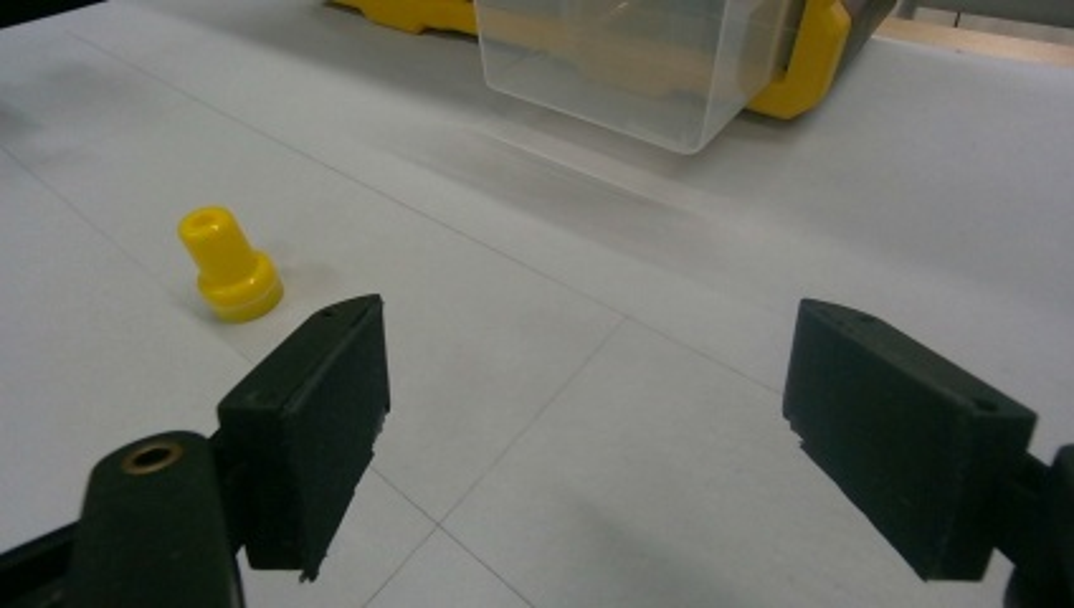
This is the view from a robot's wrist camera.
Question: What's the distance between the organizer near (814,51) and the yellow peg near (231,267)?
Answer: 25.1 centimetres

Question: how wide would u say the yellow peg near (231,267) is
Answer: 2.1 centimetres

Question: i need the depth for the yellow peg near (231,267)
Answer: 18.8 centimetres

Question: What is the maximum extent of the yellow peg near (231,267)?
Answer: 4.1 centimetres

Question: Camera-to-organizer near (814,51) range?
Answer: 23.8 centimetres

